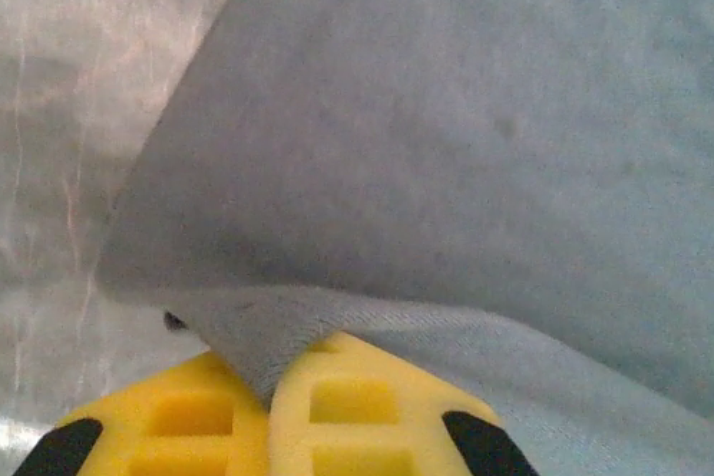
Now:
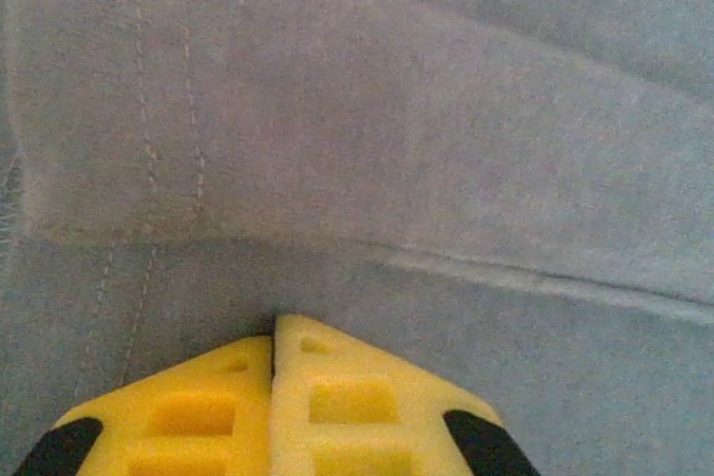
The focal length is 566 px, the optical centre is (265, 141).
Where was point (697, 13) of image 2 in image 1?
[525, 44]
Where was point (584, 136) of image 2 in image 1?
[478, 89]
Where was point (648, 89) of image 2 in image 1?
[504, 73]
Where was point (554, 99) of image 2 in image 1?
[468, 70]
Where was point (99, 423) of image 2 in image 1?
on the gripper
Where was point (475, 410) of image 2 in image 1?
on the gripper
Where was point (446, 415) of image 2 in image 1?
on the gripper
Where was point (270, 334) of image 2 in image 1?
on the gripper
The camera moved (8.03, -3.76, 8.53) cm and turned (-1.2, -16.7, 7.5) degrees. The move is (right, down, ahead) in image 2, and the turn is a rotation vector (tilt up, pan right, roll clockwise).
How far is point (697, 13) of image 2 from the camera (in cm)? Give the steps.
Same point in image 1: (525, 44)
Lens distortion: small
Without the rotation = (525, 44) rotated by (1.2, 16.7, -7.5) degrees = (744, -42)
Parallax in y = -42 - 13 = -55 px
Pixels from centre = -42 - 141 = -183 px
Depth = (focal length * move down - pixels from centre * move ahead) / parallax = (566 * (-3.76) - (-183) * 8.53) / (-55) = (-2128.16 - (-1560.99)) / (-55) = -567.17 / (-55) = 10.3 cm
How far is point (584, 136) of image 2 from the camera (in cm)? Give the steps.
Same point in image 1: (478, 89)
Lens distortion: small
Without the rotation = (478, 89) rotated by (1.2, 16.7, -7.5) degrees = (685, 22)
Parallax in y = 22 - 136 = -114 px
Pixels from centre = 22 - 141 = -119 px
Depth = (focal length * move down - pixels from centre * move ahead) / parallax = (566 * (-3.76) - (-119) * 8.53) / (-114) = (-2128.16 - (-1015.07)) / (-114) = -1113.09 / (-114) = 9.8 cm
